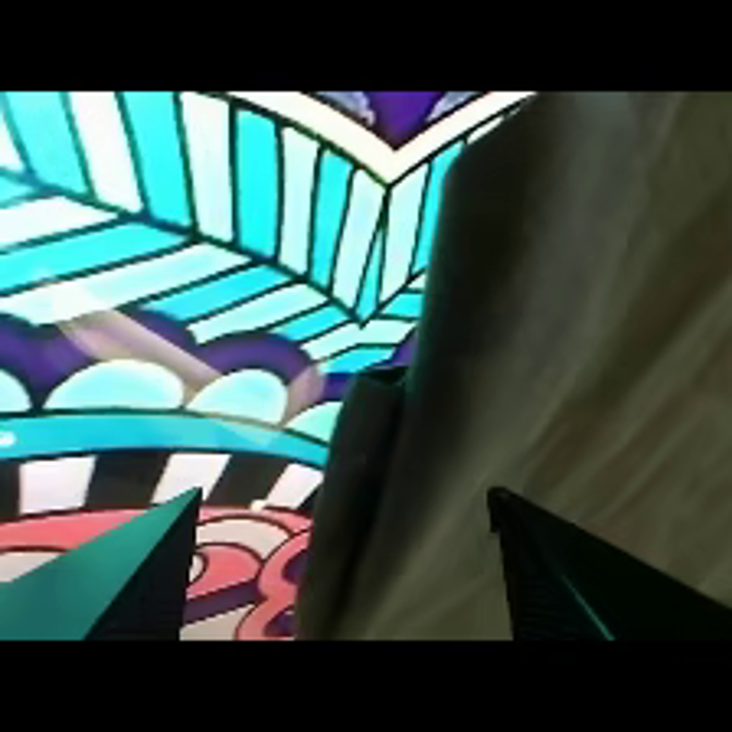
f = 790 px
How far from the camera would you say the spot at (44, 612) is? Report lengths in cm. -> About 9.8cm from the camera.
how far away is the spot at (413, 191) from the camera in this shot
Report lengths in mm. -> Approximately 158mm.
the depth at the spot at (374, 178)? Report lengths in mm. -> Approximately 153mm.
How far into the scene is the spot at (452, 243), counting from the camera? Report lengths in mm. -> Maybe 171mm.
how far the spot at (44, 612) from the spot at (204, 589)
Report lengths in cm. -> Straight line: 11.3cm.
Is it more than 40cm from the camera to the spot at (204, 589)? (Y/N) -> N.
